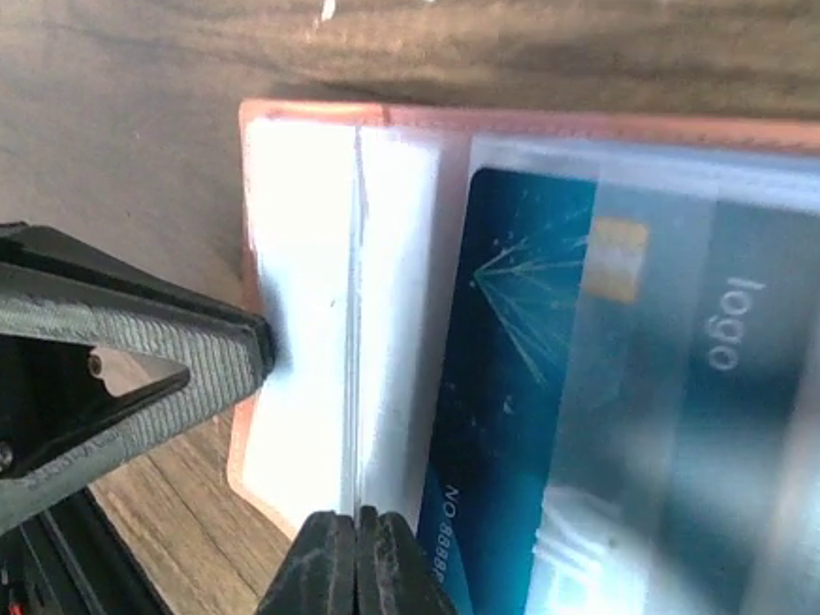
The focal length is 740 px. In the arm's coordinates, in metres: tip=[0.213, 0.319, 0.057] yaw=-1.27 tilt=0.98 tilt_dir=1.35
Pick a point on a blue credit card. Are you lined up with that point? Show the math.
Blue credit card: pixel (634, 324)
Going straight down, the gripper lands at: (512, 511)
Error right in the picture ≈ 0.020 m
Error up in the picture ≈ 0.030 m
Picture right, in the arm's axes = (cos(yaw), sin(yaw)) = (cos(-1.27), sin(-1.27)) = (0.296, -0.955)
Picture up, in the arm's axes = (-sin(yaw), cos(yaw)) = (0.955, 0.296)
Move = error right · picture right + error up · picture up = 0.020 · (0.296, -0.955) + 0.030 · (0.955, 0.296) = (0.035, -0.010) m
New position = tip + move = (0.213, 0.319) + (0.035, -0.010) = (0.248, 0.309) m
Distance to move = √(0.035² + (-0.010)²) = 0.036 m
Lined up (within 0.02 m)? 0.036 ≥ 0.02, so no
